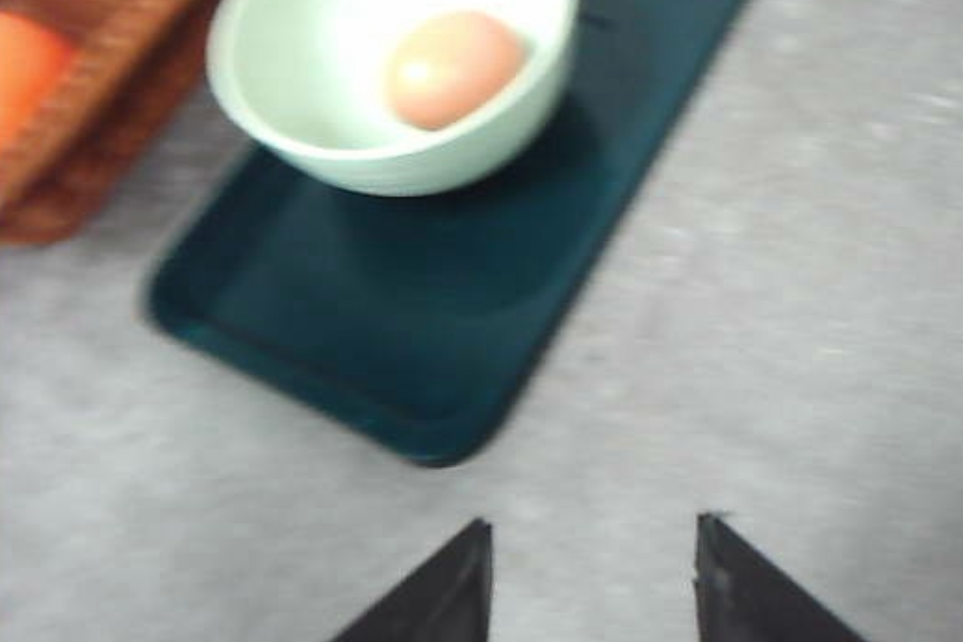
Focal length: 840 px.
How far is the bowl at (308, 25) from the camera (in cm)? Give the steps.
True size ≈ 13.1 cm
Edges: (208, 48), (572, 48)
Size in the image = 572 - 208 = 364 px
Depth = focal length × true size / size in the image = 840 × 13.1 / 364 = 30.2 cm
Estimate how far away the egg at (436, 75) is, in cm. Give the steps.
True size ≈ 5.4 cm
Edges: (393, 108), (505, 24)
Size in the image = √((505 - 393)² + (108 - 24)²) = 140 px
Depth = focal length × true size / size in the image = 840 × 5.4 / 140 = 32.4 cm
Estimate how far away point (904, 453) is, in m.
0.272
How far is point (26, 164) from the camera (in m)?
0.302
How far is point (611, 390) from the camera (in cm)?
29.6
